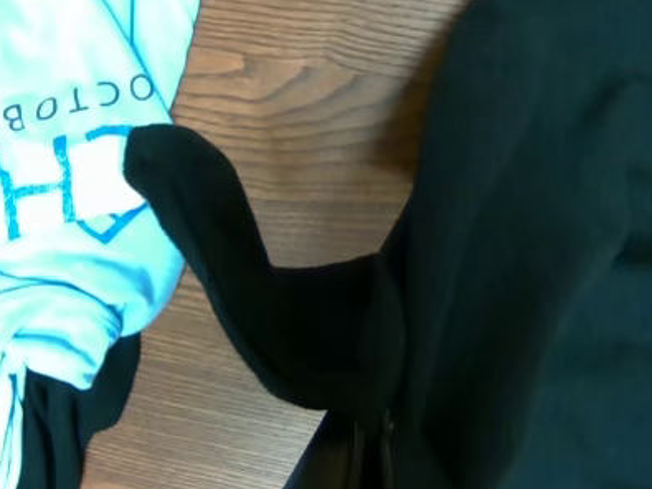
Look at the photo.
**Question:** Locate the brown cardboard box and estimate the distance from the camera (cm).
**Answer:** I don't see a brown cardboard box.

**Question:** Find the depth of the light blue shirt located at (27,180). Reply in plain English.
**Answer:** Maybe 31.4cm.

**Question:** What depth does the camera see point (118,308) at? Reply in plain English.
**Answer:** 32.3cm from the camera.

